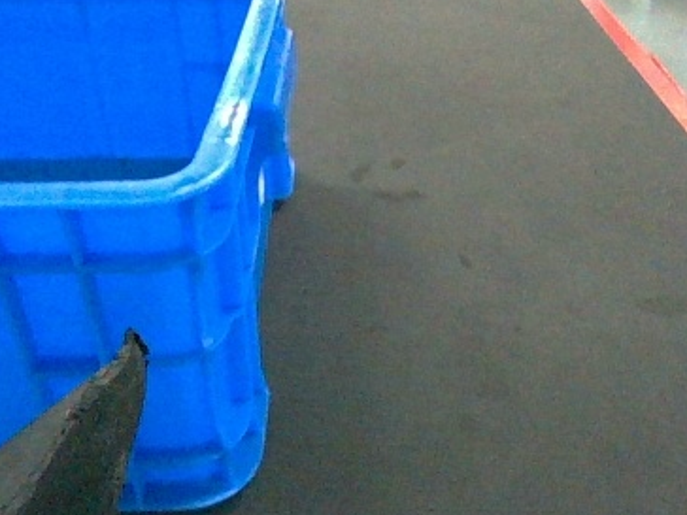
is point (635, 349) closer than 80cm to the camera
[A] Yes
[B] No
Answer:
A
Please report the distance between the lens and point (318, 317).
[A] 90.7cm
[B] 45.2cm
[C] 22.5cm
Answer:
B
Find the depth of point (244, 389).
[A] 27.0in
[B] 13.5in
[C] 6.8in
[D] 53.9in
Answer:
B
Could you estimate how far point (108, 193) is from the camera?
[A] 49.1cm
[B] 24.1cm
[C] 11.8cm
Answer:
B
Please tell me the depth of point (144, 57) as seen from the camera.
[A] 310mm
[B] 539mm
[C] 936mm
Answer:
B
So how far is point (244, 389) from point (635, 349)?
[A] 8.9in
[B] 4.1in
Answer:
A
